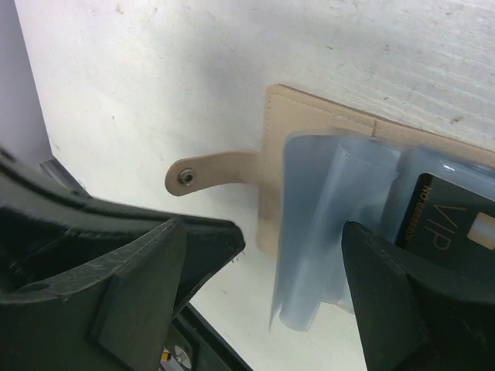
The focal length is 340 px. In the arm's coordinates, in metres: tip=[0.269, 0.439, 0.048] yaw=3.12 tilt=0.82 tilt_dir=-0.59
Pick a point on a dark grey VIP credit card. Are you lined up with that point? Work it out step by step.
Dark grey VIP credit card: pixel (471, 235)
Going straight down, the gripper lands at: (287, 211)
Gap right in the image ≈ 0.075 m
Gap up in the image ≈ 0.018 m (measured in the arm's xy plane; from this camera angle, the point appears below the landing spot)
Image right, in the arm's axes = (cos(yaw), sin(yaw)) = (cos(3.12), sin(3.12)) = (-1.000, 0.022)
Image up, in the arm's axes = (-sin(yaw), cos(yaw)) = (-0.022, -1.000)
Move = gap right × image right + gap up × image up = 0.075 × (-1.000, 0.022) + 0.018 × (-0.022, -1.000) = (-0.075, -0.016) m
Goal = tip + move = (0.269, 0.439) + (-0.075, -0.016) = (0.194, 0.423) m
Distance to move = √((-0.075)² + (-0.016)²) = 0.077 m
Lined up (within 0.02 m)? 0.077 ≥ 0.02, so no
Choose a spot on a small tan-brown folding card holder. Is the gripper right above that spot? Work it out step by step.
Small tan-brown folding card holder: pixel (298, 112)
Going straight down, the gripper lands at: (287, 211)
Gap right in the image ≈ -0.010 m (measured in the arm's xy plane; from this camera angle, the point appears right of the landing spot)
Gap up in the image ≈ 0.043 m
Image right, in the arm's axes = (cos(yaw), sin(yaw)) = (cos(3.12), sin(3.12)) = (-1.000, 0.022)
Image up, in the arm's axes = (-sin(yaw), cos(yaw)) = (-0.022, -1.000)
Move = gap right × image right + gap up × image up = -0.010 × (-1.000, 0.022) + 0.043 × (-0.022, -1.000) = (0.009, -0.043) m
Goal = tip + move = (0.269, 0.439) + (0.009, -0.043) = (0.278, 0.396) m
Distance to move = √(0.009² + (-0.043)²) = 0.044 m
Lined up (within 0.02 m)? 0.044 ≥ 0.02, so no
